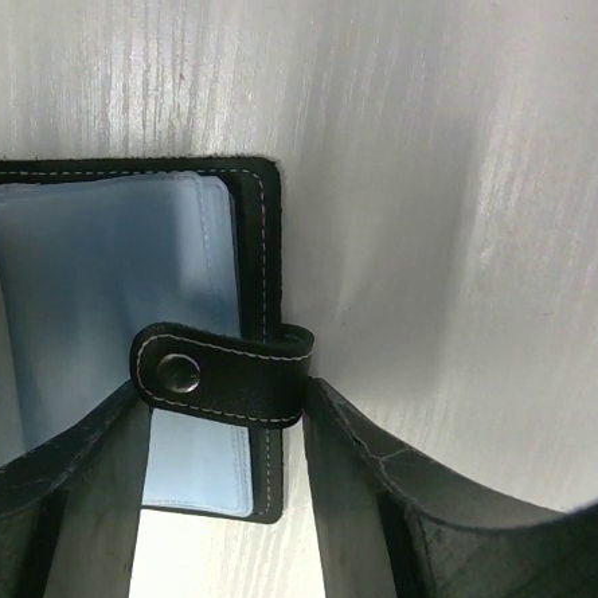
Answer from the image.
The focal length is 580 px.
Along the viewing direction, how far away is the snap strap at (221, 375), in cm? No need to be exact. 13
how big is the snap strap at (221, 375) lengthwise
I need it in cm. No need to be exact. 4
